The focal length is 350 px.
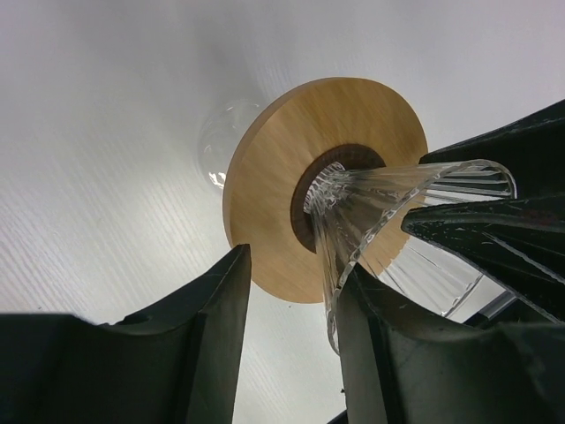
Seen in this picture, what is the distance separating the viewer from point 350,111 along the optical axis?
0.160 m

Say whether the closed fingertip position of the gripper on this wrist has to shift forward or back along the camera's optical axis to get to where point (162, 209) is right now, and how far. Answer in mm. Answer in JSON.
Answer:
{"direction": "forward", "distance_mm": 131}

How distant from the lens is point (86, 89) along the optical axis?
0.233 meters

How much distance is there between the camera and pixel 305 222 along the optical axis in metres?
0.170

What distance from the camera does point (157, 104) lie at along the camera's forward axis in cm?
25.5

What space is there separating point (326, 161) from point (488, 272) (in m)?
0.087

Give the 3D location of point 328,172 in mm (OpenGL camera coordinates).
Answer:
(20, 19, -166)

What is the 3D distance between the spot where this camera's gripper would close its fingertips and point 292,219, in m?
0.024

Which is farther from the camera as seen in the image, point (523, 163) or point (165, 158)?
point (165, 158)

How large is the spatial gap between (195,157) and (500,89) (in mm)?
366

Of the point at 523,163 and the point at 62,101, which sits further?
the point at 62,101

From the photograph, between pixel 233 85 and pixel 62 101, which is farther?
pixel 233 85

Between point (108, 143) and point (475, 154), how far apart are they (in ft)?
0.776

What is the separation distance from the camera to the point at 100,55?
23.0cm

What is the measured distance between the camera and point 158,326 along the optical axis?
0.067 metres

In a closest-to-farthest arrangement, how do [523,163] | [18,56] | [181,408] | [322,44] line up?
[181,408] < [523,163] < [18,56] < [322,44]

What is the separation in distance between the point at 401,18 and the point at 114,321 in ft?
1.232

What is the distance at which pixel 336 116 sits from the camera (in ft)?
0.518

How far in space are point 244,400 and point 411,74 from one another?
39.2cm

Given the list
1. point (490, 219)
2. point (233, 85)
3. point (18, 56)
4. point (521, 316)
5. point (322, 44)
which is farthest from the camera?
point (521, 316)

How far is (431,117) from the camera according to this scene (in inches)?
14.67

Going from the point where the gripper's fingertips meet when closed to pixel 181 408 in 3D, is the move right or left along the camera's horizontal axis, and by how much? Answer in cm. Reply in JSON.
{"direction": "left", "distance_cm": 2.1}

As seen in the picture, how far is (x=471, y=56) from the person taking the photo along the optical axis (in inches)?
14.59

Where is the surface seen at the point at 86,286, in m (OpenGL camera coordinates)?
(-0.161, -0.059, -0.273)

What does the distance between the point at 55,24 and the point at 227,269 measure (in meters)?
0.214

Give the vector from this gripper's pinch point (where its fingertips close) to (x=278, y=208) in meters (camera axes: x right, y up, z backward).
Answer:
(-0.005, 0.021, -0.013)

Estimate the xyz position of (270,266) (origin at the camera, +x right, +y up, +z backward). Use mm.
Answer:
(-8, -27, -173)
